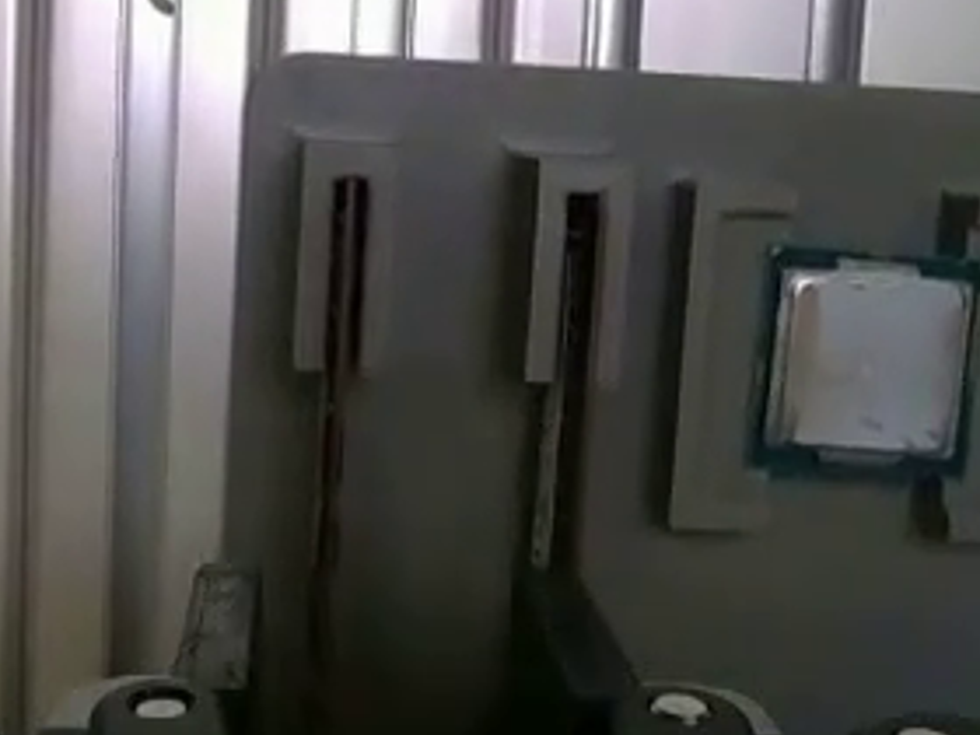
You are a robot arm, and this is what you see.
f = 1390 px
To put the ram on the opposite side of the processor chip at column 866, row 365 in the camera's view, should it be moved left or right?
right
Suppose a fan blew on the processor chip at column 866, row 365 from the side that faces the centre of the picture. Which way would it get pushed, left or right?
right
